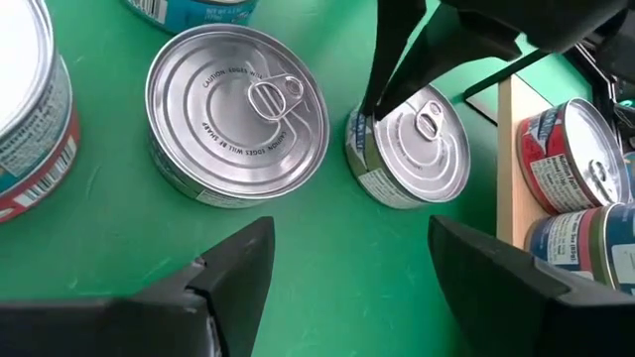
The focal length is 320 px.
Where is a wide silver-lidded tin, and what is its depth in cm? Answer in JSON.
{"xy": [238, 113], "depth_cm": 14.8}
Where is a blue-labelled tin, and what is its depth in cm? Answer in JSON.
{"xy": [585, 247], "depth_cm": 17.6}
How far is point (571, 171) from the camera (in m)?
0.207
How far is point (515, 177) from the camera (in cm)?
22.5
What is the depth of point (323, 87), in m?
0.217
